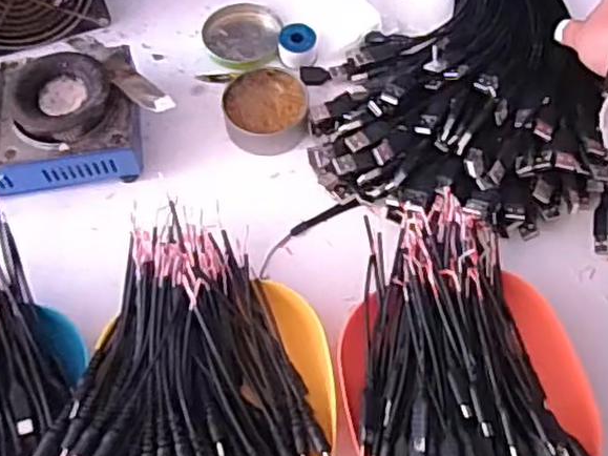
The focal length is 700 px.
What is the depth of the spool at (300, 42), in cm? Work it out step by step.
Edge pixels: (297, 23), (297, 68)
Physical size: about 3.7 cm
Size in the image = 68 - 23 = 45 px
Depth = focal length * physical size / size in the image = 700 * 3.7 / 45 = 57.6 cm
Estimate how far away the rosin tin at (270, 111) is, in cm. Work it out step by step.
Edge pixels: (266, 66), (266, 156)
Physical size: about 6.9 cm
Size in the image = 156 - 66 = 90 px
Depth = focal length * physical size / size in the image = 700 * 6.9 / 90 = 53.7 cm
